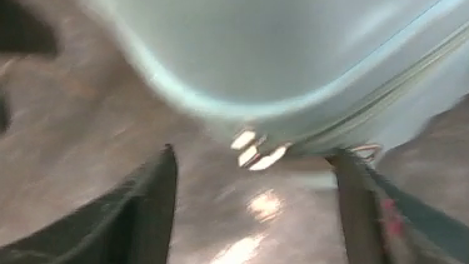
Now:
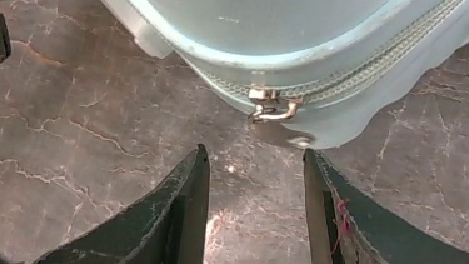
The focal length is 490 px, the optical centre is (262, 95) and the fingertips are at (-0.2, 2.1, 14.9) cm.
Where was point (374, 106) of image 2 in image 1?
[378, 148]
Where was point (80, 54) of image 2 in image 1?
[111, 87]
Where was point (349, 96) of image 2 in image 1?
[343, 141]
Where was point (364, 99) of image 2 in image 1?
[361, 143]
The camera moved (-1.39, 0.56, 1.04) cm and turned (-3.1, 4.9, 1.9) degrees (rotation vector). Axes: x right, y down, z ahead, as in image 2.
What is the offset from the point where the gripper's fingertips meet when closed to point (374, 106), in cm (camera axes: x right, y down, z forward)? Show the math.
Match in image 1: (378, 148)
Lens distortion: small
Corrected for the turn = (378, 148) rotated by (3.1, -4.9, -1.9) degrees = (335, 118)
Shift in x = 335 - 374 = -39 px
Pixels from centre = 335 - 262 = 73 px
Depth = (focal length * move right - pixels from centre * move ahead) / shift = (490 * (-1.39) - 73 * 1.04) / (-39) = (-681.1 - 75.92) / (-39) = -757.02 / (-39) = 19.4 cm
Right of the camera = (x - centre x) * depth / focal length = (374 - 262) * 19.4 / 490 = 4.4 cm
Down from the camera = (y - centre y) * depth / focal length = (106 - 95) * 19.4 / 490 = 0.4 cm
From the fingertips = (right, down, depth) - fingertips = (4.4, 0.4, 19.4) - (-0.2, 2.1, 14.9) = (4.6, -1.7, 4.5) cm
Between the fingers? no
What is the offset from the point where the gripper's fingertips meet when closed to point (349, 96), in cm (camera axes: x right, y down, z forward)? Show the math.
Match in image 1: (343, 141)
Lens distortion: small
Corrected for the turn = (343, 141) rotated by (3.1, -4.9, -1.9) degrees = (301, 112)
Shift in x = 301 - 349 = -48 px
Pixels from centre = 301 - 262 = 39 px
Depth = (focal length * move right - pixels from centre * move ahead) / shift = (490 * (-1.39) - 39 * 1.04) / (-48) = (-681.1 - 40.56) / (-48) = -721.66 / (-48) = 15.0 cm
Right of the camera = (x - centre x) * depth / focal length = (349 - 262) * 15.0 / 490 = 2.7 cm
Down from the camera = (y - centre y) * depth / focal length = (96 - 95) * 15.0 / 490 = 0.0 cm
From the fingertips = (right, down, depth) - fingertips = (2.7, 0.0, 15.0) - (-0.2, 2.1, 14.9) = (2.9, -2.1, 0.1) cm
Between the fingers? no
